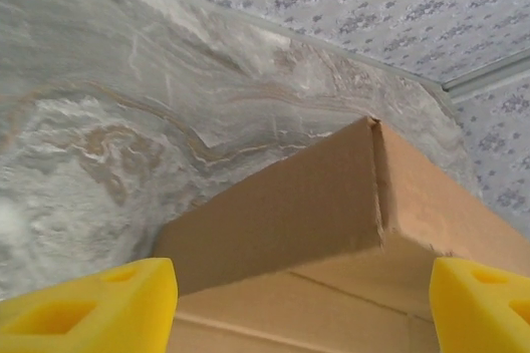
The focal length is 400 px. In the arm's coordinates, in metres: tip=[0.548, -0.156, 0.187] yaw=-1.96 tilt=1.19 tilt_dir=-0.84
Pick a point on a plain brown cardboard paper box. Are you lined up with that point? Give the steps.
Plain brown cardboard paper box: pixel (304, 264)
Spot straight below the gripper: (57, 323)
Error right in the picture ≈ 0.039 m
Error up in the picture ≈ 0.015 m
Picture right, in the arm's axes = (cos(yaw), sin(yaw)) = (cos(-1.96), sin(-1.96)) = (-0.379, -0.925)
Picture up, in the arm's axes = (-sin(yaw), cos(yaw)) = (0.925, -0.379)
Move = error right · picture right + error up · picture up = 0.039 · (-0.379, -0.925) + 0.015 · (0.925, -0.379) = (-0.001, -0.042) m
Target = tip + move = (0.548, -0.156) + (-0.001, -0.042) = (0.547, -0.198) m
Distance to move = √((-0.001)² + (-0.042)²) = 0.042 m
Lined up (within 0.02 m)? 0.042 ≥ 0.02, so no
